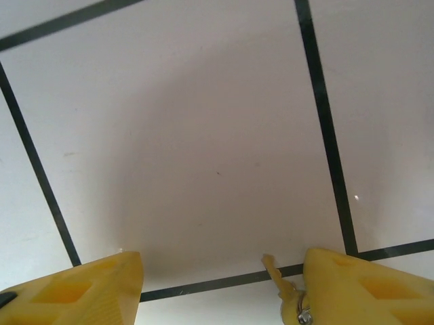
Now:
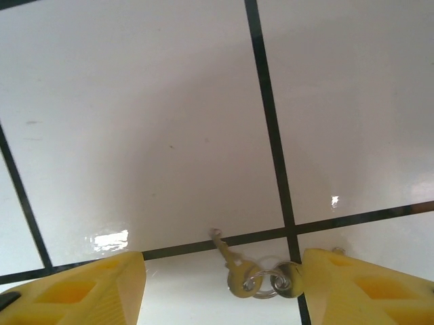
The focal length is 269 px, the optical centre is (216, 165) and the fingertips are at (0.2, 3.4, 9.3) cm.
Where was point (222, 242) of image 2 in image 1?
[275, 269]
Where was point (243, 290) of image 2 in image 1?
[297, 323]
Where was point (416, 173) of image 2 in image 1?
out of view
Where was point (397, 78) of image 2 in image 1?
out of view
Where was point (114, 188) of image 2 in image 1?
[156, 218]
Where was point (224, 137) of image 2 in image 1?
[277, 160]
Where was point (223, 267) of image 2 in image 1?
[277, 297]
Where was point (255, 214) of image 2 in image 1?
[312, 241]
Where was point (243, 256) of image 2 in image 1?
[299, 286]
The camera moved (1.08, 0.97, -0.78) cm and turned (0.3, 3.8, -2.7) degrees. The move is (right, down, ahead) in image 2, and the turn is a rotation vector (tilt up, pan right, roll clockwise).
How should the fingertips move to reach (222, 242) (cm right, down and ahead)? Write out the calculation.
In image 1: (275, 269)
Lens distortion: small
Without the rotation = (275, 269) rotated by (-0.3, -3.8, 2.7) degrees = (252, 272)
Disparity in x = 252 - 222 = 30 px
Pixels from centre = 252 - 216 = 36 px
Depth = (focal length × move right - pixels from centre × move ahead) / disparity = (269 × 1.08 - 36 × (-0.78)) / 30 = (290.52 - (-28.08)) / 30 = 318.6 / 30 = 10.6 cm
Right of the camera = (x - centre x) × depth / focal length = (222 - 216) × 10.6 / 269 = 0.2 cm
Down from the camera = (y - centre y) × depth / focal length = (242 - 165) × 10.6 / 269 = 3.0 cm
Offset = (right, down, depth) - fingertips = (0.2, 3.0, 10.6) - (0.2, 3.4, 9.3) = (0.0, -0.4, 1.3) cm
If I closed now, would that point be between the fingertips? maybe
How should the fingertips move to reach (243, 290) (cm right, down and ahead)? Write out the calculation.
In image 1: (297, 323)
Lens distortion: small
Without the rotation = (297, 323) rotated by (-0.3, -3.8, 2.7) degrees = (271, 325)
Disparity in y = 325 - 290 = 35 px
Pixels from centre = 325 - 165 = 160 px
Depth = (focal length × move down - pixels from centre × move ahead) / disparity = (269 × 0.97 - 160 × (-0.78)) / 35 = (260.93 - (-124.8)) / 35 = 385.73 / 35 = 11.0 cm
Right of the camera = (x - centre x) × depth / focal length = (243 - 216) × 11.0 / 269 = 1.1 cm
Down from the camera = (y - centre y) × depth / focal length = (290 - 165) × 11.0 / 269 = 5.1 cm
Offset = (right, down, depth) - fingertips = (1.1, 5.1, 11.0) - (0.2, 3.4, 9.3) = (0.9, 1.7, 1.7) cm
If I closed now, would that point be between the fingertips? no
